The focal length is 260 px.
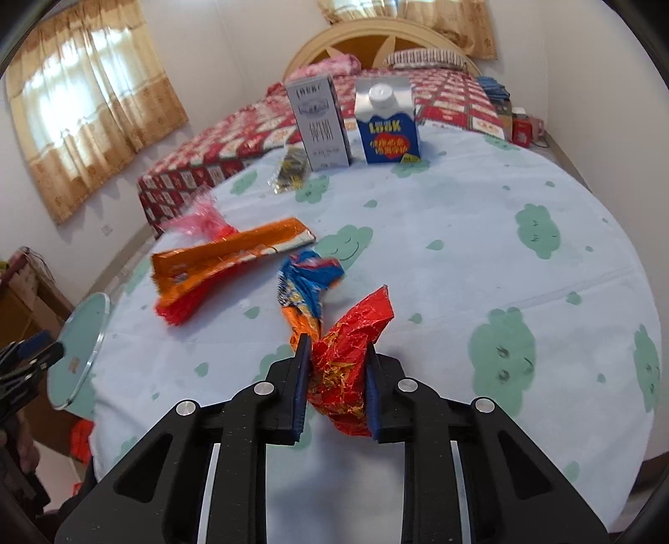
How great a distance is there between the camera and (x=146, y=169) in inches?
67.55

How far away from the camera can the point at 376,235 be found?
216 millimetres

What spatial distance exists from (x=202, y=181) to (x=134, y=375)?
0.818m

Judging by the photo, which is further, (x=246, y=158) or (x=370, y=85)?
(x=246, y=158)

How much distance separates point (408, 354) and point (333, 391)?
64 mm

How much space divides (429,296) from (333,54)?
262.2 cm

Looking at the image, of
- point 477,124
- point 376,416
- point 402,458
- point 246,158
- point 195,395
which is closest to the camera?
point 376,416

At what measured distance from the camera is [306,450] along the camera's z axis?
11.5 centimetres

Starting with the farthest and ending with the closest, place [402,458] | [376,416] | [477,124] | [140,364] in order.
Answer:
[477,124] > [140,364] > [402,458] > [376,416]

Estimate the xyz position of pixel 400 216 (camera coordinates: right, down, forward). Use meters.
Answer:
(0.063, -0.053, 0.225)

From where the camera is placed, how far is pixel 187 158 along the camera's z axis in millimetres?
795

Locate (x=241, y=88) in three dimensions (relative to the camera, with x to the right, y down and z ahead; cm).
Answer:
(-103.4, -213.8, 226.8)

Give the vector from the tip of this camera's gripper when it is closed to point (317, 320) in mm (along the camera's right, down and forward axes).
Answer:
(-9, -9, 24)

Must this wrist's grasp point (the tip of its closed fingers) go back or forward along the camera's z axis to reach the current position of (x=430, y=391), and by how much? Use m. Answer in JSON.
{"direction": "back", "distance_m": 0.058}

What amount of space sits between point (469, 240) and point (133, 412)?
0.985 ft

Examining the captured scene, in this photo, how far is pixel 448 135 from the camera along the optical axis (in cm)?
32.0

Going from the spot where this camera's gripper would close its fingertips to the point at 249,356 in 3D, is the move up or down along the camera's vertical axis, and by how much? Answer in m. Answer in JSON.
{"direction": "down", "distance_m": 0.020}

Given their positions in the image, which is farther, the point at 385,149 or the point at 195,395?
the point at 385,149

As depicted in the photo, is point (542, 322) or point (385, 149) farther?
point (385, 149)

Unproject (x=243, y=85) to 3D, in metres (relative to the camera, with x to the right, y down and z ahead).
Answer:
(-1.012, -2.204, 2.283)

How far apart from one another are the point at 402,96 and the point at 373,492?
1.155 ft

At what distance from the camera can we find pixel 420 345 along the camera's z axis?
5.57 inches

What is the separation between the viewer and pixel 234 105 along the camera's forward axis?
90.65 inches

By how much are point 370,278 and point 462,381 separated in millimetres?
98

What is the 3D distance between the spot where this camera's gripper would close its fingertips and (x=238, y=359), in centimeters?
7.9

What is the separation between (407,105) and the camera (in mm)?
240

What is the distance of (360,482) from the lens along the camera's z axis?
3.80 inches
